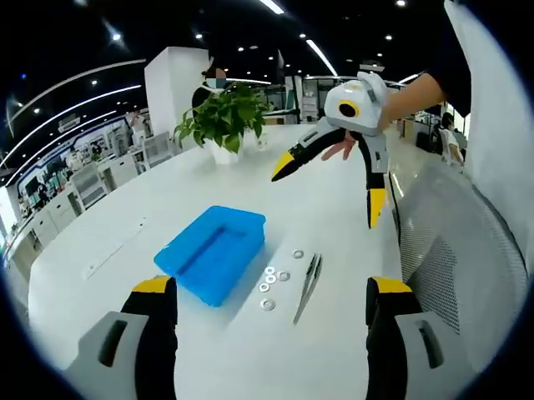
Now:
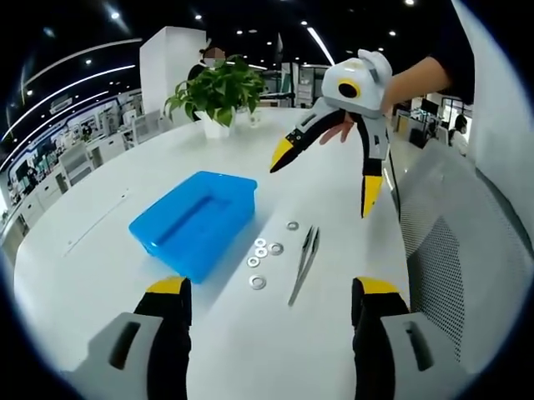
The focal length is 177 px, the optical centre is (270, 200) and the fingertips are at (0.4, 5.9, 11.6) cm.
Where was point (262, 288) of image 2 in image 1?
[272, 310]
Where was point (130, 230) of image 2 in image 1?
[155, 262]
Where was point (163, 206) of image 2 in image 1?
[182, 240]
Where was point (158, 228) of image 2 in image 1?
[178, 260]
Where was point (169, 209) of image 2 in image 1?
[188, 242]
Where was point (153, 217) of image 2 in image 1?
[174, 250]
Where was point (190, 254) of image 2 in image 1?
[209, 282]
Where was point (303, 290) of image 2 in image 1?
[306, 311]
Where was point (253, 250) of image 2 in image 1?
[263, 277]
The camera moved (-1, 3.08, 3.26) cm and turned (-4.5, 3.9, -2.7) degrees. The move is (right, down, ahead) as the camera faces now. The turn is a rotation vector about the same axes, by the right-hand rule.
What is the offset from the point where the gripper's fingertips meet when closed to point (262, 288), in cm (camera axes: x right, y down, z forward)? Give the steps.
Match in image 1: (272, 310)
Lens distortion: too large to triangulate
Estimated depth ≈ 17.6 cm
Right of the camera ≈ -0.9 cm
Down from the camera ≈ 9.6 cm
Offset = (right, down, depth) − fingertips = (-0.9, 9.6, 17.6) − (0.4, 5.9, 11.6) = (-1.3, 3.7, 6.0) cm
Would closing now pinch that exact spot? no
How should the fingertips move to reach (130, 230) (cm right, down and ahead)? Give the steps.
Match in image 1: (155, 262)
Lens distortion: too large to triangulate
Estimated depth ≈ 17.2 cm
Right of the camera ≈ -18.0 cm
Down from the camera ≈ 3.8 cm
Offset = (right, down, depth) − fingertips = (-18.0, 3.8, 17.2) − (0.4, 5.9, 11.6) = (-18.4, -2.1, 5.6) cm
Would closing now pinch that exact spot? no
